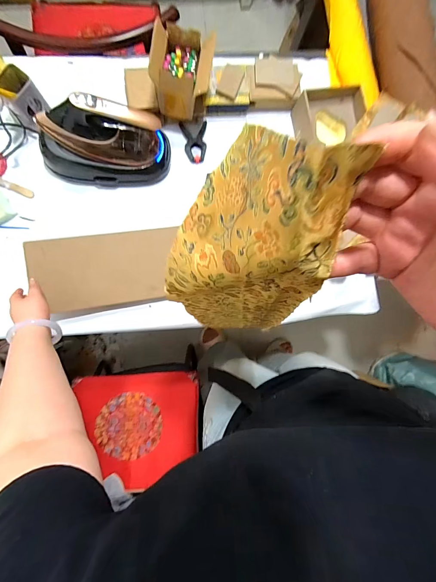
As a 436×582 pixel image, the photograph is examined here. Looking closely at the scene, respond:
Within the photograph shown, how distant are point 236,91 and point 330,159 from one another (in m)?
0.750

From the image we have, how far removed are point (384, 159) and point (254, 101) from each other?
771 millimetres

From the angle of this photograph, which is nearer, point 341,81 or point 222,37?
point 341,81

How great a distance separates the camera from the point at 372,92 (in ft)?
2.552

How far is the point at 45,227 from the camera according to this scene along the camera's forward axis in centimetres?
73.5

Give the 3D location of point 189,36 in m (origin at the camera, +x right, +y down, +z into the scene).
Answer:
(-0.062, -0.558, 0.626)

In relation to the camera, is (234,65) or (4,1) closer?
(234,65)

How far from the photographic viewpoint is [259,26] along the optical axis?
165.6cm

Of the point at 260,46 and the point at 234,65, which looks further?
the point at 260,46

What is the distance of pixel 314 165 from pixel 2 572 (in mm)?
319

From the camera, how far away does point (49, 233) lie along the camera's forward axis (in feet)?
2.434

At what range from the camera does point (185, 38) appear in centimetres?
63.0

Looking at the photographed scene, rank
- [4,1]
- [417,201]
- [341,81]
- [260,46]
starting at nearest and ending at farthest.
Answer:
1. [417,201]
2. [341,81]
3. [4,1]
4. [260,46]

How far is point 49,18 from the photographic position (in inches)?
38.70

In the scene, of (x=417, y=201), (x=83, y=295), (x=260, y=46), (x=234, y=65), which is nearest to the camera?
(x=417, y=201)

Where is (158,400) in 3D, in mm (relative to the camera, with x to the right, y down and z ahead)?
(-214, 393, 1020)

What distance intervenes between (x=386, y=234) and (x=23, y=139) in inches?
34.03

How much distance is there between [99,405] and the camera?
101.0cm

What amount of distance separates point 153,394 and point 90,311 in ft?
1.567

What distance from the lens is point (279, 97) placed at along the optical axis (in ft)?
2.465

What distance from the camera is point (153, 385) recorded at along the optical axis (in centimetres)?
102.5

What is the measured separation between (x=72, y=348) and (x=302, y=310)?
1.107 m

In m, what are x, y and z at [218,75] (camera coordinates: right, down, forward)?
(0.002, -0.550, 0.729)
